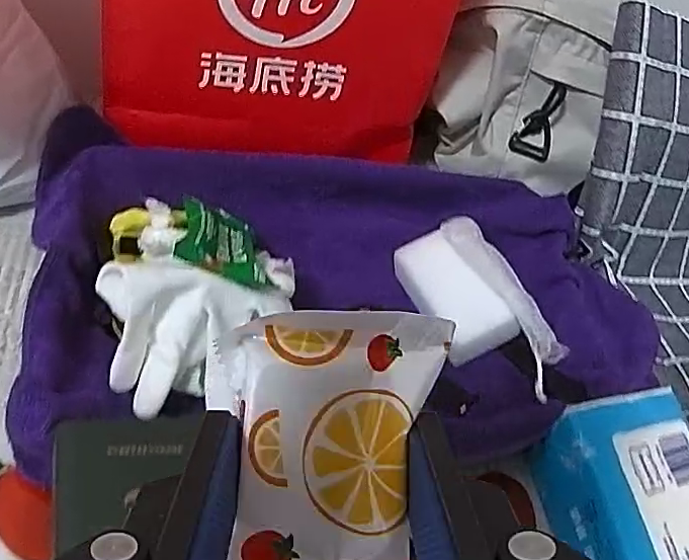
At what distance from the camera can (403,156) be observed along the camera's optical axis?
18.28 inches

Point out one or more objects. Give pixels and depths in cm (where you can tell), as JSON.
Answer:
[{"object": "white sponge", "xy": [455, 277], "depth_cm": 38.1}, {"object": "purple towel", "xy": [330, 217], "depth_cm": 43.9}, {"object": "dark green box", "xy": [118, 469], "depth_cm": 22.7}, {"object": "orange-print tissue pack", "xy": [335, 461], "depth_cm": 11.1}, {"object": "blue tissue pack", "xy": [633, 480], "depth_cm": 28.6}, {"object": "green snack packet", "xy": [220, 236]}]

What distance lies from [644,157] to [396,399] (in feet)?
1.226

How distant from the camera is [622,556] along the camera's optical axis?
0.860 feet

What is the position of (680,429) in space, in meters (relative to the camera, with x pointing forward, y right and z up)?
(0.314, 0.194, -0.086)

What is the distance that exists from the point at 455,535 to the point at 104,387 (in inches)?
9.95

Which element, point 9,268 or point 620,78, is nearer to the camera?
point 9,268

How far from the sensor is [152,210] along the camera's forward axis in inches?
13.15

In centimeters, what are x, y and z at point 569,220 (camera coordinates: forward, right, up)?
(42.3, 16.1, 4.2)

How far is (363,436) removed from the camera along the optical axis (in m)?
0.112

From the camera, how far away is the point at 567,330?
0.396m

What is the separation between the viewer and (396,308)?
397 millimetres

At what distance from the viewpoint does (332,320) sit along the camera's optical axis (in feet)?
0.404

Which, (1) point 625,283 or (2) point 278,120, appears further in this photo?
(1) point 625,283

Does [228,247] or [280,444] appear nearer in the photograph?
[280,444]

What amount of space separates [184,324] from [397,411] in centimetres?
18.7

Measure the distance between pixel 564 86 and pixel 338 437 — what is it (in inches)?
16.01

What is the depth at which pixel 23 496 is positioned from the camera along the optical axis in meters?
0.263
